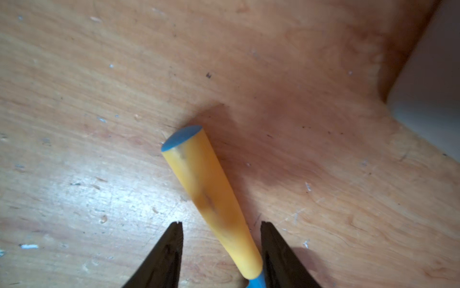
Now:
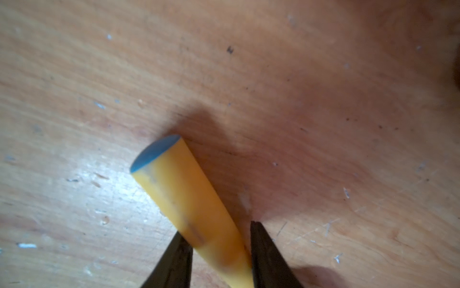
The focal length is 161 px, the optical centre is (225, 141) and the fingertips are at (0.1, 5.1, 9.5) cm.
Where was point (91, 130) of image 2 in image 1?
[93, 140]
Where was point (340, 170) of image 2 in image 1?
[301, 168]
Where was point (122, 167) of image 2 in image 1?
[119, 171]
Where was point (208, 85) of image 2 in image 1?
[192, 102]
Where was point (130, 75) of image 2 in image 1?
[128, 95]
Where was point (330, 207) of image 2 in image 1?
[295, 199]
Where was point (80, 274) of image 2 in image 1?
[78, 272]
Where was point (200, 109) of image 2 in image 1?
[186, 121]
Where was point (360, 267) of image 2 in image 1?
[325, 251]
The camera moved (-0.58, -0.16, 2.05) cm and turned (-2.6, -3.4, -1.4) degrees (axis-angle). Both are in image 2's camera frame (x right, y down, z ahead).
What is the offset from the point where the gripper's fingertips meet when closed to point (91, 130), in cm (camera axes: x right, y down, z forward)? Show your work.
In image 1: (93, 140)
Lens distortion: small
Without the rotation = (93, 140) rotated by (2.6, 3.4, 1.4) degrees = (108, 130)
Parallax in x = 108 − 91 = 17 px
Pixels from centre = 108 − 225 = -117 px
Depth = (focal length × move right − pixels from centre × move ahead) ÷ parallax = (161 × (-0.58) − (-117) × 2.05) ÷ 17 = (-93.38 − (-239.85)) ÷ 17 = 146.47 ÷ 17 = 8.6 cm
Right of the camera = (x − centre x) × depth ÷ focal length = (91 − 225) × 8.6 ÷ 161 = -7.2 cm
Down from the camera = (y − centre y) × depth ÷ focal length = (130 − 141) × 8.6 ÷ 161 = -0.6 cm
From the fingertips = (right, down, depth) − fingertips = (-7.2, -0.6, 8.6) − (0.1, 5.1, 9.5) = (-7.3, -5.7, -0.9) cm
Between the fingers? no
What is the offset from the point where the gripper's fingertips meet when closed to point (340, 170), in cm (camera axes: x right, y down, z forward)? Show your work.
In image 1: (301, 168)
Lens distortion: small
Without the rotation = (301, 168) rotated by (2.6, 3.4, 1.4) degrees = (312, 163)
Parallax in x = 312 − 340 = -28 px
Pixels from centre = 312 − 225 = 87 px
Depth = (focal length × move right − pixels from centre × move ahead) ÷ parallax = (161 × (-0.58) − 87 × 2.05) ÷ (-28) = (-93.38 − 178.35) ÷ (-28) = -271.73 ÷ (-28) = 9.7 cm
Right of the camera = (x − centre x) × depth ÷ focal length = (340 − 225) × 9.7 ÷ 161 = 6.9 cm
Down from the camera = (y − centre y) × depth ÷ focal length = (170 − 141) × 9.7 ÷ 161 = 1.7 cm
From the fingertips = (right, down, depth) − fingertips = (6.9, 1.7, 9.7) − (0.1, 5.1, 9.5) = (6.8, -3.4, 0.2) cm
Between the fingers? no
